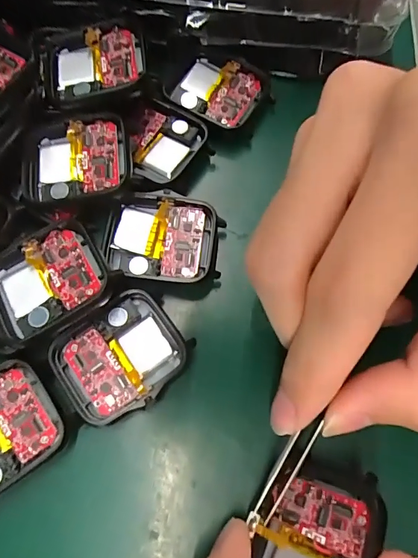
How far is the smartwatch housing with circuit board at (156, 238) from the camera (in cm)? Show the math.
Edges: (106, 227), (226, 227)
True size ≈ 4.7 cm
Size in the image = 226 − 106 = 120 px
Focal length ≈ 400 px
Depth = focal length × true size / size in the image = 400 × 4.7 / 120 = 15.7 cm
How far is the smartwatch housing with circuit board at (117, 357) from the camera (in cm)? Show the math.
Edges: (65, 393), (175, 325)
True size ≈ 4.6 cm
Size in the image = √((175 − 65)² + (393 − 325)²) = 129 px
Depth = focal length × true size / size in the image = 400 × 4.6 / 129 = 14.3 cm
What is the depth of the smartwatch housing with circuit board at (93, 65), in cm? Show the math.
Edges: (41, 78), (145, 54)
True size ≈ 4.4 cm
Size in the image = √((145 − 41)² + (78 − 54)²) = 107 px
Depth = focal length × true size / size in the image = 400 × 4.4 / 107 = 16.4 cm
